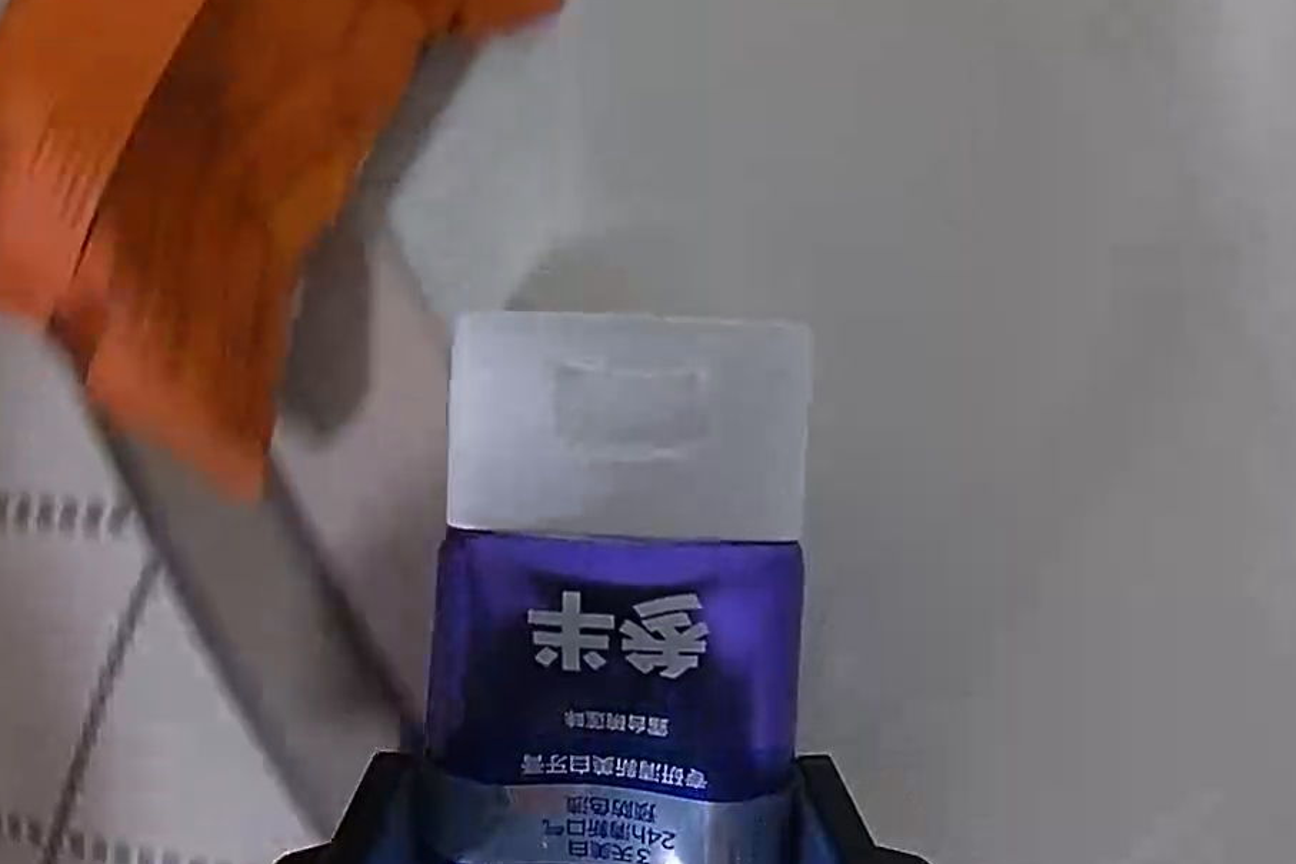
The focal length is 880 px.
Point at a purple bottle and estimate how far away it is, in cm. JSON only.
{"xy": [609, 737], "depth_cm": 10.0}
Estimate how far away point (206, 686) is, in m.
0.134
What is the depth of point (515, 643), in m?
0.101
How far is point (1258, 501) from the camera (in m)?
0.136
